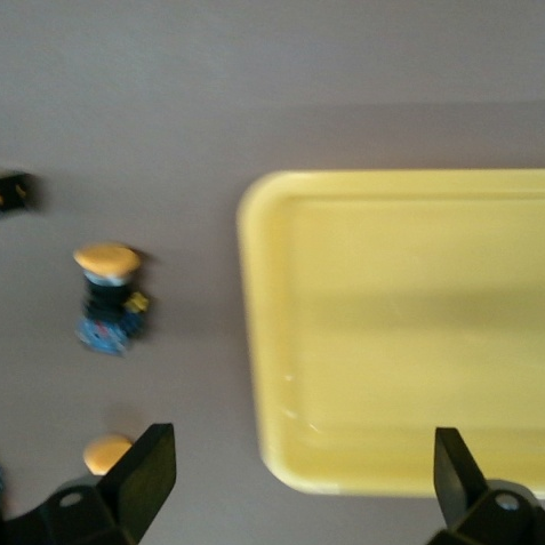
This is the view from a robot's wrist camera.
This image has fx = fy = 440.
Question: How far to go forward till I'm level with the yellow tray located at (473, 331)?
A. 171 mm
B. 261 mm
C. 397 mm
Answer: A.

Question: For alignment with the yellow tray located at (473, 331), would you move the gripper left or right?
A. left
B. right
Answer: B.

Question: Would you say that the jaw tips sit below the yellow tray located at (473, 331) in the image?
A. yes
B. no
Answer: A.

